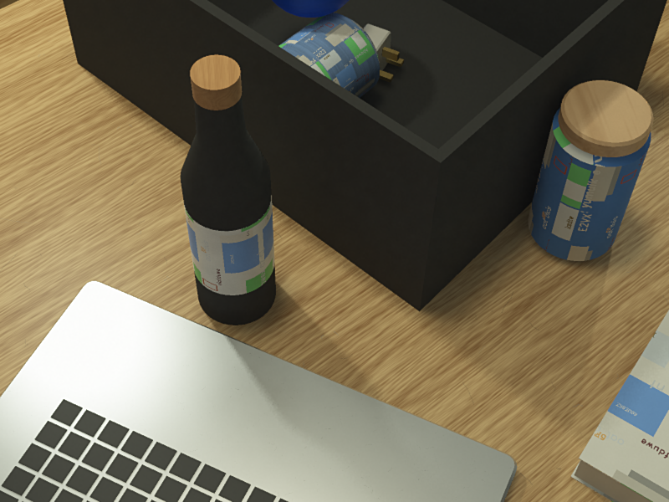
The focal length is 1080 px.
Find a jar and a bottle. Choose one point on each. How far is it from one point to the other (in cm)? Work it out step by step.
Jar: pixel (589, 169), depth: about 76.2 cm
Bottle: pixel (227, 201), depth: about 69.8 cm
Difference in the image plane: about 25.1 cm
Depth difference = 76.2 - 69.8 = 6.4 cm
Total distance = sqrt(difference in the image plane^2 + depth difference^2) = sqrt(25.1^2 + 6.4^2) = 25.9 cm
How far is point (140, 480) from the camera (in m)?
0.721
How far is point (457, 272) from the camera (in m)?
0.839
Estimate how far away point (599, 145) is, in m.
0.745
